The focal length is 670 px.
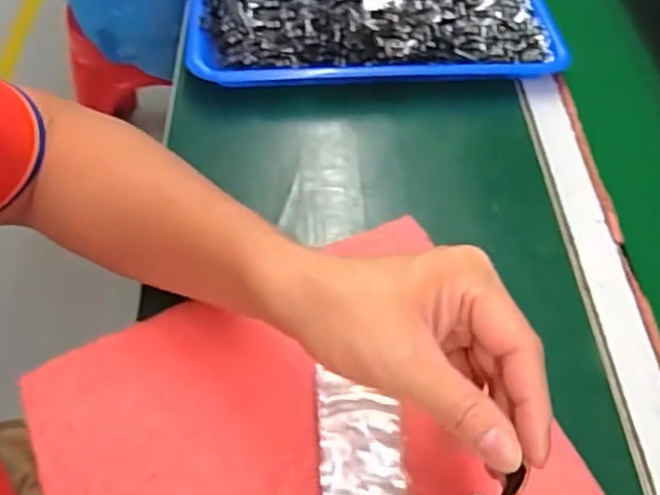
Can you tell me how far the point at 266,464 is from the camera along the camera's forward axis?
393mm

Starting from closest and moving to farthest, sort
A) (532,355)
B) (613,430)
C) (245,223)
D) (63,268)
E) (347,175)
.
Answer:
(532,355) → (245,223) → (613,430) → (347,175) → (63,268)

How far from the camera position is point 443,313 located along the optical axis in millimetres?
293

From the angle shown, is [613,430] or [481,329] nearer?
[481,329]

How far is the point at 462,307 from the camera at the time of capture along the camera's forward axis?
0.970 ft

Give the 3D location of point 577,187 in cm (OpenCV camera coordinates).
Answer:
(20.4, -4.9, 52.3)

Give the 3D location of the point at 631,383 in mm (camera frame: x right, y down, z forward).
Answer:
(200, 90, 427)

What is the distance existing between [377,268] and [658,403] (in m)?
0.238

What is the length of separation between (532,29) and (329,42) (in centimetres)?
18.8

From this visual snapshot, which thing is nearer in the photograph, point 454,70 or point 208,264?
point 208,264

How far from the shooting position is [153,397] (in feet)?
1.350

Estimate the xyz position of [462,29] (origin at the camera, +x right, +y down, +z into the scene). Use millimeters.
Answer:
(116, -192, 559)

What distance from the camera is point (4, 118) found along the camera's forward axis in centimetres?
38.8

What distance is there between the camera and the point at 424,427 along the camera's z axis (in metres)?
0.392

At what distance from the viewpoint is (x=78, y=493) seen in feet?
1.256

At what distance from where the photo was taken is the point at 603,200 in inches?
20.14

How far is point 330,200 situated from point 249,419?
17.1 cm

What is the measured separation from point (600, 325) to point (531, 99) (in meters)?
0.230

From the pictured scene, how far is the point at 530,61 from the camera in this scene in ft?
1.894

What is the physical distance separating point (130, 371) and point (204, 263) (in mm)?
93

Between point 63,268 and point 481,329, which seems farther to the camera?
point 63,268

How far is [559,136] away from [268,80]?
0.830 feet

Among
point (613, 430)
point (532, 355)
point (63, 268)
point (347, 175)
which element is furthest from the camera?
point (63, 268)
